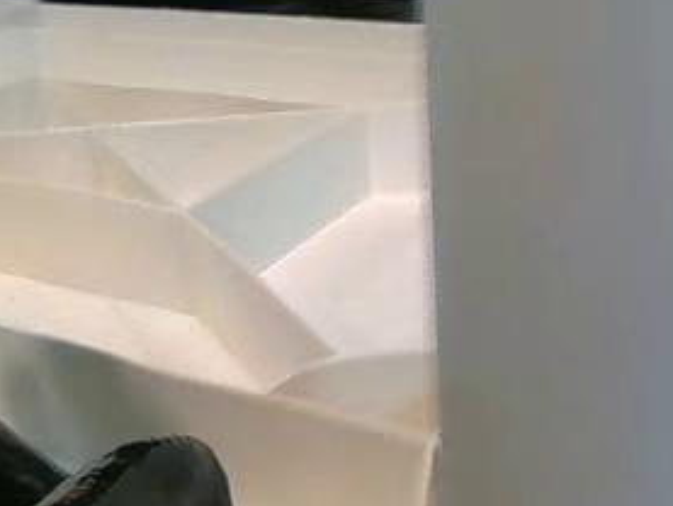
The picture puts the point at <567, 441> at a depth of 0.072 m.
The camera is separated from the point at <433, 502> by 0.089 m.
The picture puts the point at <474, 263> at a depth of 0.072 m.
The camera's distance to the point at <632, 499> comes out to 0.072 m.
From where the picture was taken, the point at <523, 37> is about 0.062 m away.
In camera coordinates, the point at <499, 280> has a depth of 0.071 m.
